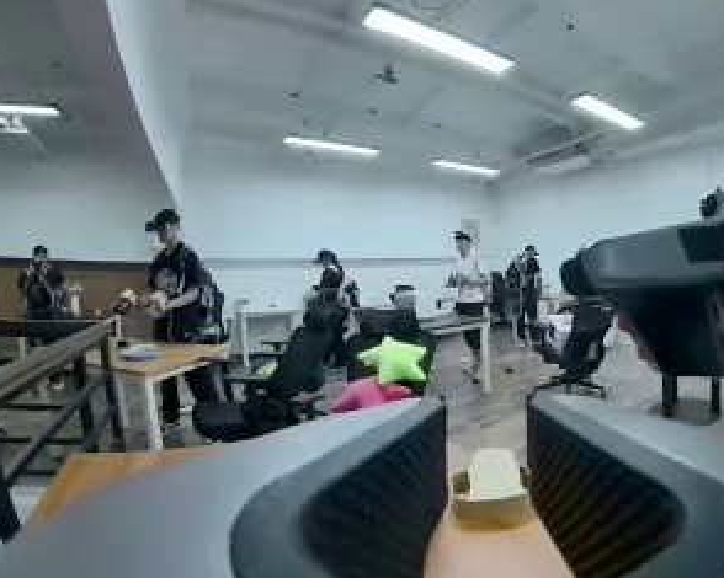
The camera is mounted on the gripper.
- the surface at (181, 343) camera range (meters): 2.98
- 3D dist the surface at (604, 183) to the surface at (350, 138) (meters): 3.93
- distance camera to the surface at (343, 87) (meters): 4.27
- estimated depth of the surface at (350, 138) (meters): 5.26
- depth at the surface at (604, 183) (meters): 4.57
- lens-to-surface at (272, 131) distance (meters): 5.33
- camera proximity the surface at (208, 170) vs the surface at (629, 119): surface at (629, 119)
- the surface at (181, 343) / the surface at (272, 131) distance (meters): 3.56
